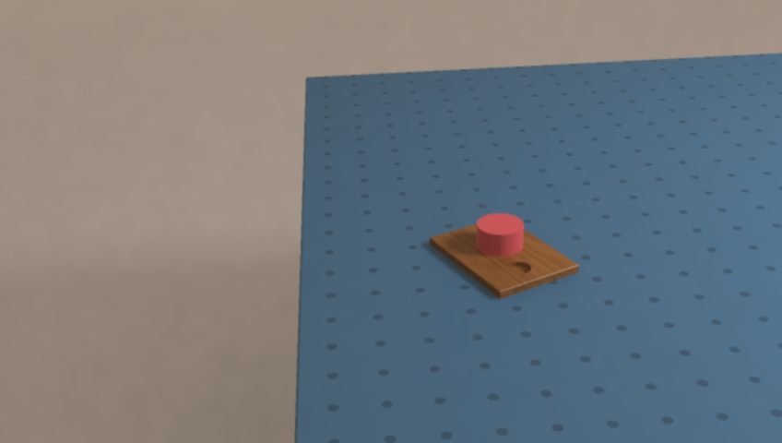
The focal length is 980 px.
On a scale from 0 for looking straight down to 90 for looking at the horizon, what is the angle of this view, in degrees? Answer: 63
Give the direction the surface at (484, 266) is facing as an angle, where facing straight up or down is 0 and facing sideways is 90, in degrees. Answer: 0
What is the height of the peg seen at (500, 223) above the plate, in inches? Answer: 1.0
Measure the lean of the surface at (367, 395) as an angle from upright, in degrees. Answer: 90
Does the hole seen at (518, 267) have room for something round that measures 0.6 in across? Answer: Yep.
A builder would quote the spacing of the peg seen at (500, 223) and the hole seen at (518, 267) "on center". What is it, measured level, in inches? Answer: 2.0
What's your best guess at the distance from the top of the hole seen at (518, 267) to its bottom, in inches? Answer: 0.2
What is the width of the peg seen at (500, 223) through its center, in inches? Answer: 1.9
